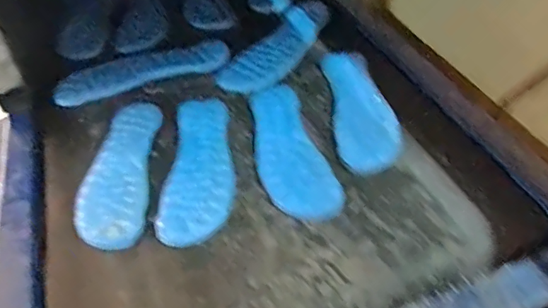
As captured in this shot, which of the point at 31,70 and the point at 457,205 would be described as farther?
the point at 31,70

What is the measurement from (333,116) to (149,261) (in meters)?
0.293

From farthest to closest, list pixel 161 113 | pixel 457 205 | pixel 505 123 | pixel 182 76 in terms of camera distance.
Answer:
pixel 182 76
pixel 161 113
pixel 505 123
pixel 457 205

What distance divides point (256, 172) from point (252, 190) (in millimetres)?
28

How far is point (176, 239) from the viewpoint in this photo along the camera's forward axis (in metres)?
0.536

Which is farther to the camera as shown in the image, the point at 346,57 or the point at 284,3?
the point at 284,3

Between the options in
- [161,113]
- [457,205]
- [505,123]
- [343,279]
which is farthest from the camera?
[161,113]

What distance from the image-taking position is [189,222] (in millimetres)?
548

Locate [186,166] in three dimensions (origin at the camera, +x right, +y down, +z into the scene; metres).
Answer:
(-0.105, 0.015, 0.605)

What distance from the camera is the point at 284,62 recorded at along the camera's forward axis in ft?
2.488

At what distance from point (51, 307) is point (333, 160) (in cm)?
33.9

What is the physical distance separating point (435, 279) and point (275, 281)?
15.4cm

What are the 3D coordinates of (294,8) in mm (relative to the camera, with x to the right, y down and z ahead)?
(35, -250, 862)

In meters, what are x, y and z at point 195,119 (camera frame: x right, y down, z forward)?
(-0.105, -0.047, 0.675)

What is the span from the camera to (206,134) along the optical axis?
0.649 m

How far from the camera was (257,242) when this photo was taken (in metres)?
0.524

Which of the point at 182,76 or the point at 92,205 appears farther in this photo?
the point at 182,76

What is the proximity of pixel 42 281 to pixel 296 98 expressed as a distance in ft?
1.248

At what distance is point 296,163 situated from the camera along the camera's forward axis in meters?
0.594

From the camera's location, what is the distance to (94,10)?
80.3 cm

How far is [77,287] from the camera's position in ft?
1.689

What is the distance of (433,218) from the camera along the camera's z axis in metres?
0.530

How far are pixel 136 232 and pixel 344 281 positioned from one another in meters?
0.230
